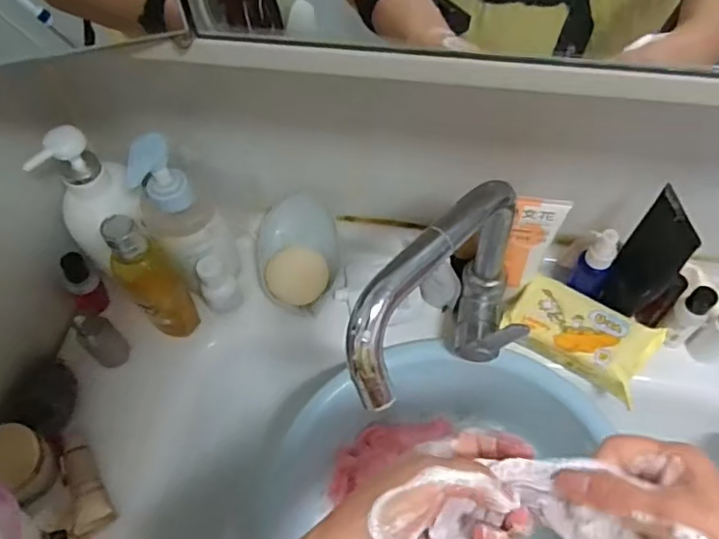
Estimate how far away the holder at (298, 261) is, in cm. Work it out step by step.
Edge pixels: (300, 192), (301, 313)
Actual size ≈ 12.3 cm
Apparent size = sqrt((301 - 300)^2 + (313 - 192)^2) = 121 px
Focal length ≈ 590 px
Depth = focal length * actual size / apparent size = 590 * 12.3 / 121 = 60.0 cm
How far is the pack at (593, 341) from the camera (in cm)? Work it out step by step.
Edge pixels: (512, 302), (643, 367)
Actual size ≈ 13.4 cm
Apparent size = sqrt((643 - 512)^2 + (367 - 302)^2) = 146 px
Depth = focal length * actual size / apparent size = 590 * 13.4 / 146 = 54.2 cm
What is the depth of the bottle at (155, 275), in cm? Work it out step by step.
Edge pixels: (102, 221), (195, 330)
Actual size ≈ 12.9 cm
Apparent size = sqrt((195 - 102)^2 + (330 - 221)^2) = 143 px
Depth = focal length * actual size / apparent size = 590 * 12.9 / 143 = 53.2 cm
